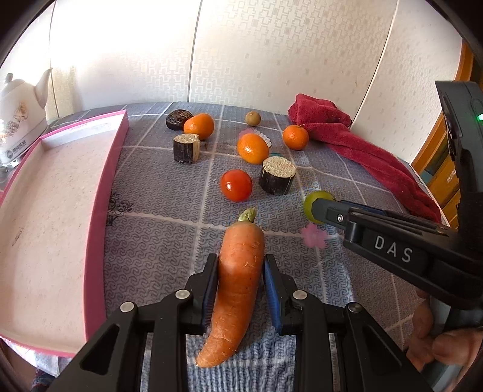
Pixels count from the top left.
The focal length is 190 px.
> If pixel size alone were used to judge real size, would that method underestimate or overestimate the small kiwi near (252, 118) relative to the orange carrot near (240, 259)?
Underestimate
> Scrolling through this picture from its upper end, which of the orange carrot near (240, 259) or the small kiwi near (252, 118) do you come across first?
The small kiwi
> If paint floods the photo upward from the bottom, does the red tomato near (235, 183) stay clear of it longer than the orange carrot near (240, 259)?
Yes
